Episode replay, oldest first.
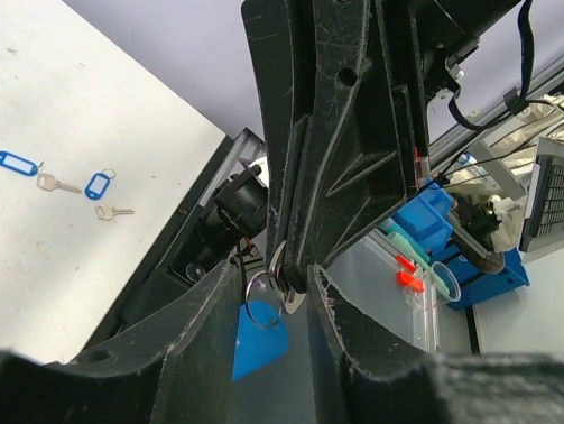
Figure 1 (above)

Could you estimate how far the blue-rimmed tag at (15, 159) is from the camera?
53.6 centimetres
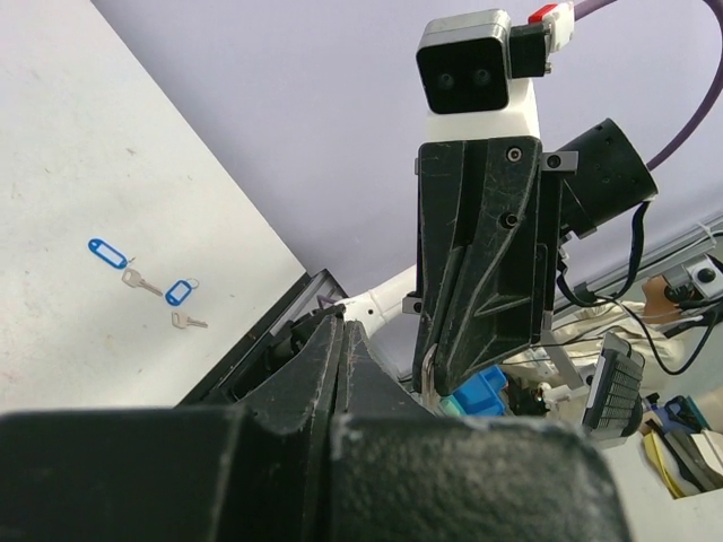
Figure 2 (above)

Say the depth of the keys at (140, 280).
55.1 centimetres
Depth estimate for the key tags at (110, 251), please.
53.9 centimetres
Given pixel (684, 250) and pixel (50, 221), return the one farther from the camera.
Pixel (684, 250)
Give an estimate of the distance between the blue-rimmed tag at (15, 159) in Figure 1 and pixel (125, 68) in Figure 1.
29.6 centimetres
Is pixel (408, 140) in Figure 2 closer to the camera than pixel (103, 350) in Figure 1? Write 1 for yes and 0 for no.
0
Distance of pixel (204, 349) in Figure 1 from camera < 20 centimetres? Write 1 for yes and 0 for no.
1
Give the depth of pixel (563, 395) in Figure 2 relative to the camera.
145.2 centimetres
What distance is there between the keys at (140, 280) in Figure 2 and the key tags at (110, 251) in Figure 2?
5.0 centimetres
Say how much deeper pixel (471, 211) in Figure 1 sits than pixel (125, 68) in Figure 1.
70.0 centimetres
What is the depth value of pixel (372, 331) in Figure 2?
59.1 centimetres
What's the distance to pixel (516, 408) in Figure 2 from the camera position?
145.2 centimetres
